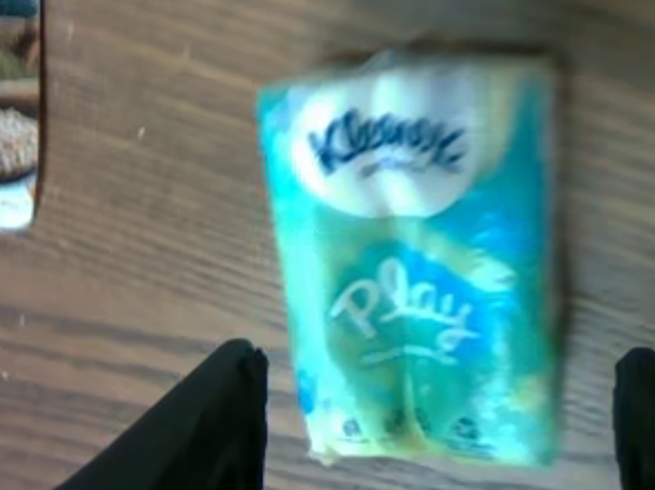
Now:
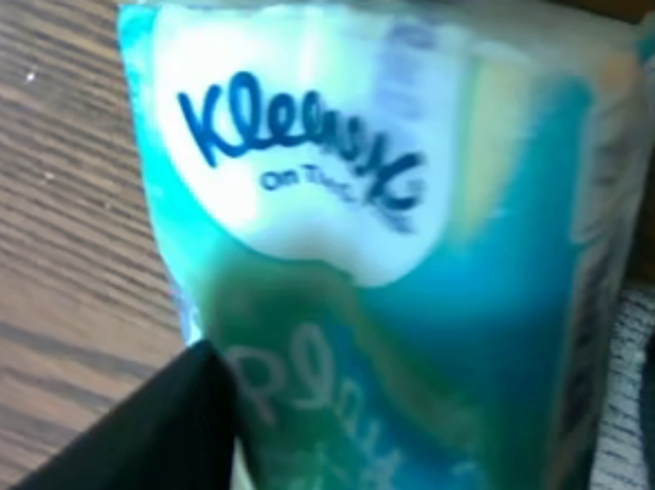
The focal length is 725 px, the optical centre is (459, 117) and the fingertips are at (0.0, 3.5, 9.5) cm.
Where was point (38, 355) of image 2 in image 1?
[122, 345]
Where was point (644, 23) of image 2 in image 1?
[547, 55]
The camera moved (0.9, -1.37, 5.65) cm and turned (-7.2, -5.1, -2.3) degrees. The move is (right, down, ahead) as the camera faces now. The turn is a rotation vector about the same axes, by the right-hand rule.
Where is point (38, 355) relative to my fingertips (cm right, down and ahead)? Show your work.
In image 1: (122, 345)
Lens distortion: small
Corrected for the turn = (122, 345) rotated by (7.2, 5.1, 2.3) degrees = (200, 231)
Shift in x = 200 - 38 = 162 px
Pixels from centre = 200 - 459 = -259 px
Depth = (focal length × move right - pixels from centre × move ahead) / shift = (725 × 0.9 - (-259) × 5.65) / 162 = (652.5 - (-1463.35)) / 162 = 2115.85 / 162 = 13.1 cm
Right of the camera = (x - centre x) × depth / focal length = (38 - 459) × 13.1 / 725 = -7.6 cm
Down from the camera = (y - centre y) × depth / focal length = (355 - 117) × 13.1 / 725 = 4.3 cm
From the fingertips = (right, down, depth) - fingertips = (-7.6, 4.3, 13.1) - (0.0, 3.5, 9.5) = (-7.6, 0.8, 3.6) cm
Would the fingertips close on that exact spot? no
